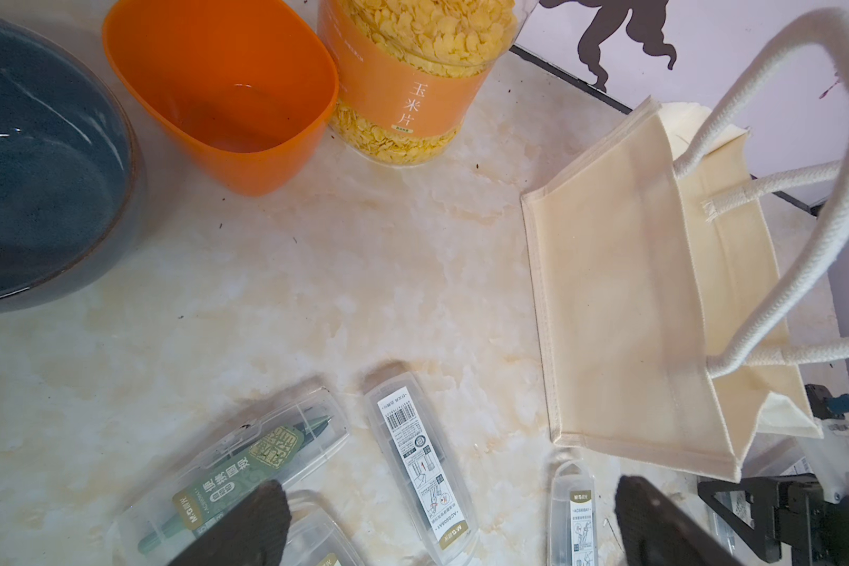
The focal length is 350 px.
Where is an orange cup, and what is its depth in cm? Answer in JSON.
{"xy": [228, 69], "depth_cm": 26.7}
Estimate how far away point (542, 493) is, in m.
0.312
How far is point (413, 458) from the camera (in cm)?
25.7
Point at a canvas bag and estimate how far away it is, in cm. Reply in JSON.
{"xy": [660, 291], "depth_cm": 24.6}
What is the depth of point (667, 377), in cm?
23.8
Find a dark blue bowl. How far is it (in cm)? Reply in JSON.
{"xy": [41, 172], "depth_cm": 21.8}
